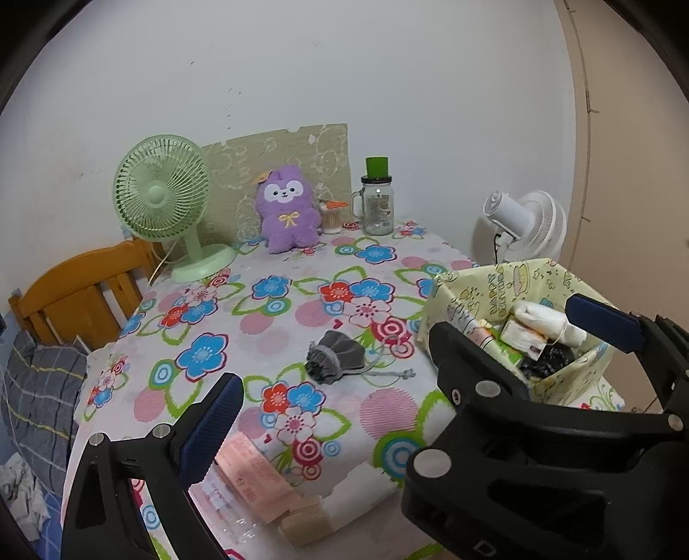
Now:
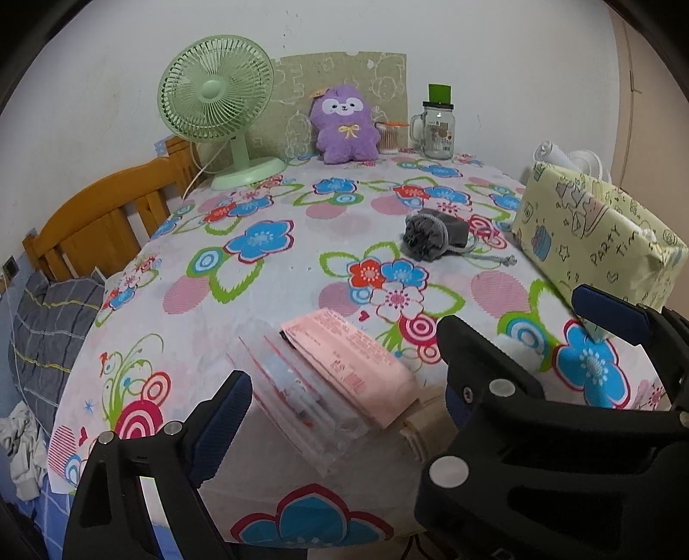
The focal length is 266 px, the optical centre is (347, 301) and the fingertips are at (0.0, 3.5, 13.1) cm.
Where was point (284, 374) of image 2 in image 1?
[207, 484]
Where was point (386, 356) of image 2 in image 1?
[275, 475]
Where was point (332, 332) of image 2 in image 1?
[240, 455]
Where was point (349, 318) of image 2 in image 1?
[257, 440]
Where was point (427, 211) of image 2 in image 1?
[330, 335]
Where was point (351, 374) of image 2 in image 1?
[247, 488]
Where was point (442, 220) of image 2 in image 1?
[336, 351]
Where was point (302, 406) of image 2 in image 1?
[217, 506]
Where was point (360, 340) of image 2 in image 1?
[259, 462]
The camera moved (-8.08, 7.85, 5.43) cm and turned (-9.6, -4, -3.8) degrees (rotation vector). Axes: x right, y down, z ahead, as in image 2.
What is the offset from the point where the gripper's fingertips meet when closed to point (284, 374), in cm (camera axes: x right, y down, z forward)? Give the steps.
Match in image 1: (207, 484)
Lens distortion: too large to triangulate
Depth by eye ≈ 13.8 cm
Right of the camera ≈ -3.4 cm
Down from the camera ≈ 4.0 cm
From the fingertips = (right, down, depth) - fingertips = (-3.4, 4.0, 13.8) - (0.0, 3.5, 13.1) = (-3.4, 0.5, 0.7) cm
Between the fingers? maybe
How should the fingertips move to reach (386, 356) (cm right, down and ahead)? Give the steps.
Match in image 1: (275, 475)
Lens distortion: too large to triangulate
Depth by eye ≈ 15.7 cm
Right of the camera = (x - centre x) * depth / focal length = (386 - 347) * 15.7 / 266 = 2.3 cm
Down from the camera = (y - centre y) * depth / focal length = (356 - 301) * 15.7 / 266 = 3.2 cm
From the fingertips = (right, down, depth) - fingertips = (2.3, 3.2, 15.7) - (0.0, 3.5, 13.1) = (2.3, -0.3, 2.6) cm
Between the fingers? no
